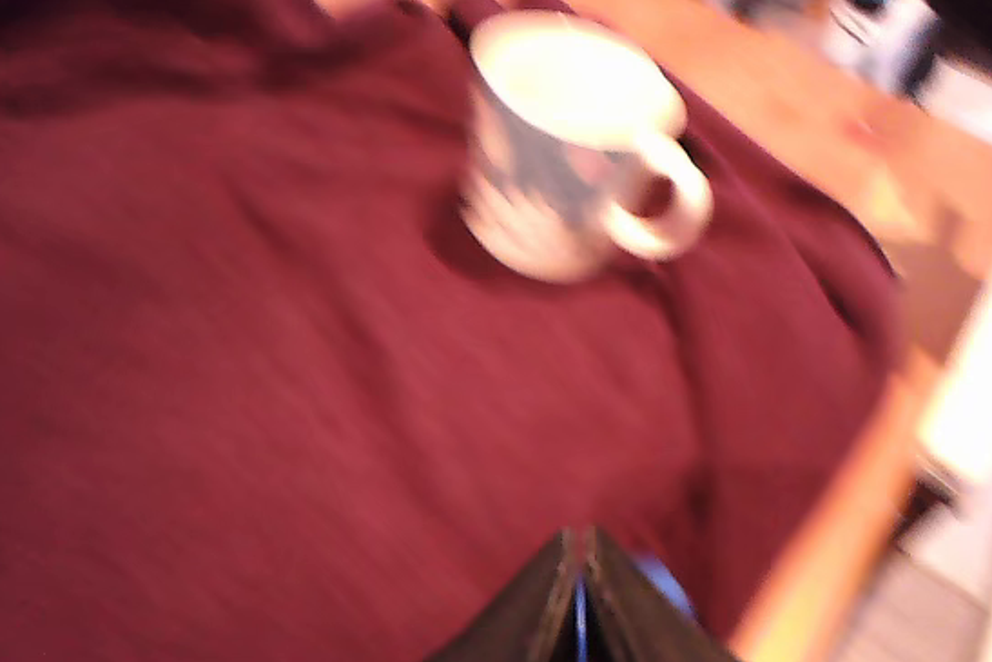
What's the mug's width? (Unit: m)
0.091 m.
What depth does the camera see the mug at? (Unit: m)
0.374 m.
